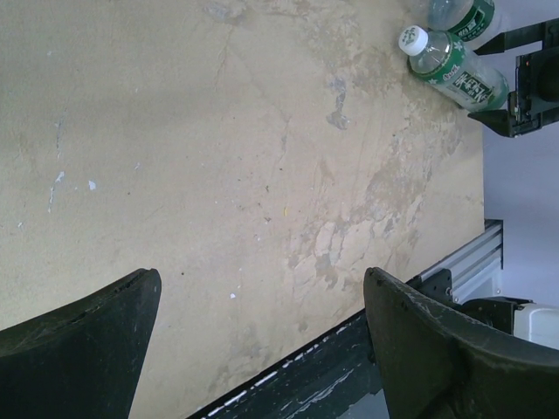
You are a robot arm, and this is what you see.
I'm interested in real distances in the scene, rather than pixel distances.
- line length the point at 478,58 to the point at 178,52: 38.9 centimeters
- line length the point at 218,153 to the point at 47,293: 17.6 centimeters
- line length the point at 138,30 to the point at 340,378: 43.5 centimeters
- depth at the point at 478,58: 48.7 centimeters
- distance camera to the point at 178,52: 31.3 centimeters
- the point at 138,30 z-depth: 29.2 centimeters
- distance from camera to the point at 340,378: 46.8 centimeters
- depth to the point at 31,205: 26.0 centimeters
